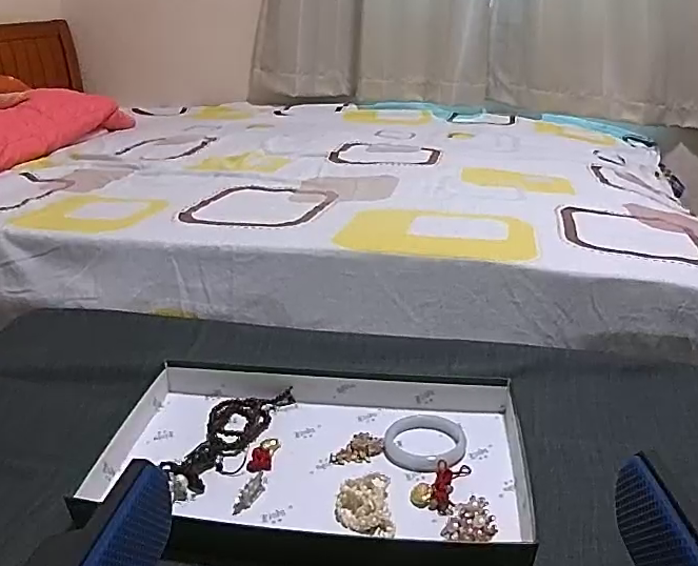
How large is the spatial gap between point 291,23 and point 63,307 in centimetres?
147.9

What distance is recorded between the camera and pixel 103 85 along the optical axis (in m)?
2.32

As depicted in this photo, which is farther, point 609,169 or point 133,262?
point 609,169

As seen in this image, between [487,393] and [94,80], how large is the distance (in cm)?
228.0

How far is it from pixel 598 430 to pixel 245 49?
1967 mm

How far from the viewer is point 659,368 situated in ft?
2.15

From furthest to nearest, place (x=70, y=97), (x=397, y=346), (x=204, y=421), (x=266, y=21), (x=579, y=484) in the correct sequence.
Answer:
(x=266, y=21) → (x=70, y=97) → (x=397, y=346) → (x=204, y=421) → (x=579, y=484)

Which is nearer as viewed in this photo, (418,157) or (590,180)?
(590,180)

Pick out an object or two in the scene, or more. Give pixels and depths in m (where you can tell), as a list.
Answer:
- bed [281, 234]: 0.847 m
- dark bead necklace [234, 428]
- shallow black tray [313, 551]: 0.389 m
- white jade bangle [425, 441]
- cream bead bracelet [365, 502]

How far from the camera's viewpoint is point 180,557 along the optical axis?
40.5 centimetres

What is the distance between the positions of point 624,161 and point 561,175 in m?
0.40

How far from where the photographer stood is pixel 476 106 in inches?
77.79

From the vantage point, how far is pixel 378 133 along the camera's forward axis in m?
1.65

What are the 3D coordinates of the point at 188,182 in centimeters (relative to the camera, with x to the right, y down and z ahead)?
(-29.9, -18.7, 117.2)

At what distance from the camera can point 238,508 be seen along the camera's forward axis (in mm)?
450

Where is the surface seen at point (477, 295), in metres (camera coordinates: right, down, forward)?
(0.146, 0.014, 0.726)

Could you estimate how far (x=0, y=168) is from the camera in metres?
1.36

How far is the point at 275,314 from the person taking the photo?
0.79 meters
